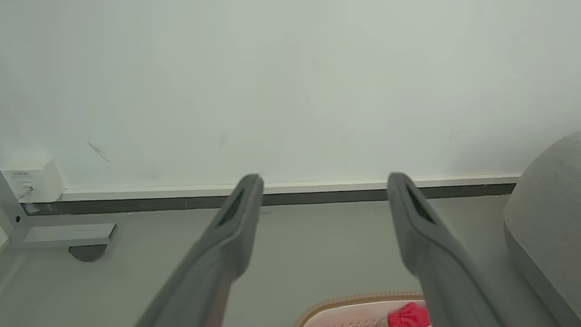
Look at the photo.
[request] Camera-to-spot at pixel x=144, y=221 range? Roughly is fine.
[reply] 31 in
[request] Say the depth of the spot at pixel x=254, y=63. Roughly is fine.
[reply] 25 in
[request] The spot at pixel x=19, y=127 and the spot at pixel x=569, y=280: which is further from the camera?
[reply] the spot at pixel x=19, y=127
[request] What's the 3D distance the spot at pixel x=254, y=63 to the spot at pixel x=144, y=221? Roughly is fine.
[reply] 19 in
